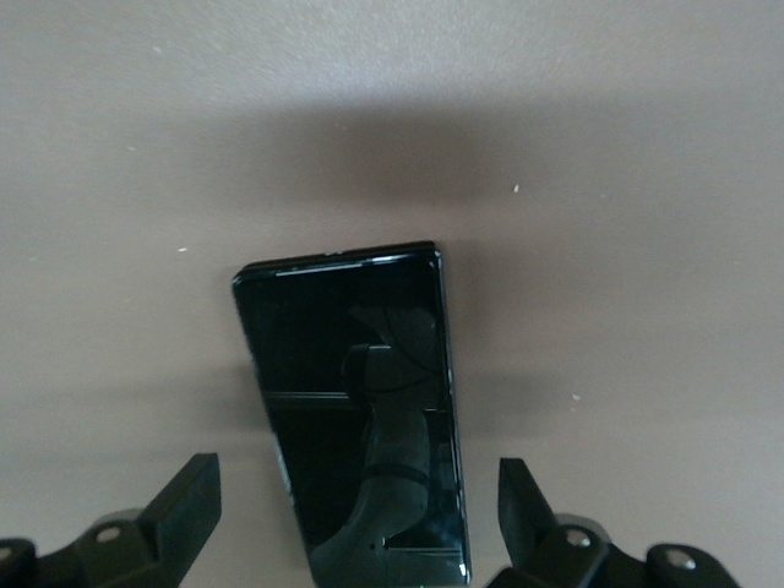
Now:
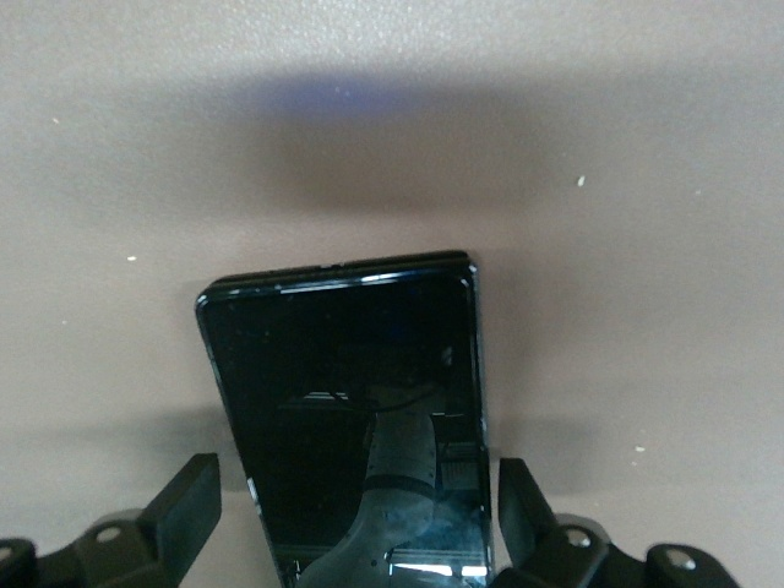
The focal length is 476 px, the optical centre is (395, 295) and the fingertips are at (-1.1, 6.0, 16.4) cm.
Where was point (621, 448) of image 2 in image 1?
[561, 397]
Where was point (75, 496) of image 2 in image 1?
[126, 445]
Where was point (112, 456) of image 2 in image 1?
[159, 409]
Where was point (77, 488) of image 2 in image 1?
[129, 438]
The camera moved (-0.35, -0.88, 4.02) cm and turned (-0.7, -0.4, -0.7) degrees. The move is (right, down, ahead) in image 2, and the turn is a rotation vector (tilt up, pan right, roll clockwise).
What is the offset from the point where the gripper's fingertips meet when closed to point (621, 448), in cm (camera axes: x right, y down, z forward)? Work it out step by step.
Match in image 1: (561, 397)
Lens distortion: small
Without the rotation = (561, 397) rotated by (0.7, 0.4, 0.7) degrees = (563, 393)
Parallax in x = 563 - 621 = -58 px
Pixels from centre = 563 - 395 = 168 px
Depth = (focal length * move right - pixels from centre * move ahead) / parallax = (476 * (-0.35) - 168 * 4.02) / (-58) = (-166.6 - 675.36) / (-58) = -841.96 / (-58) = 14.5 cm
Right of the camera = (x - centre x) * depth / focal length = (621 - 395) * 14.5 / 476 = 6.9 cm
Down from the camera = (y - centre y) * depth / focal length = (448 - 295) * 14.5 / 476 = 4.7 cm
From the fingertips = (right, down, depth) - fingertips = (6.9, 4.7, 14.5) - (-1.1, 6.0, 16.4) = (8.0, -1.3, -1.9) cm
Would closing now pinch that exact spot? no
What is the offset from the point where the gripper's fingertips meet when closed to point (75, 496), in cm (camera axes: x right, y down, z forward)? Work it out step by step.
Match in image 1: (126, 445)
Lens distortion: small
Without the rotation = (126, 445) rotated by (0.7, 0.4, 0.7) degrees = (130, 435)
Parallax in y = 435 - 496 = -61 px
Pixels from centre = 435 - 295 = 140 px
Depth = (focal length * move down - pixels from centre * move ahead) / parallax = (476 * (-0.88) - 140 * 4.02) / (-61) = (-418.88 - 562.8) / (-61) = -981.68 / (-61) = 16.1 cm
Right of the camera ≈ -11.0 cm
Down from the camera ≈ 6.9 cm
From the fingertips = (right, down, depth) - fingertips = (-11.0, 6.9, 16.1) - (-1.1, 6.0, 16.4) = (-9.9, 0.9, -0.3) cm
Would closing now pinch that exact spot? no
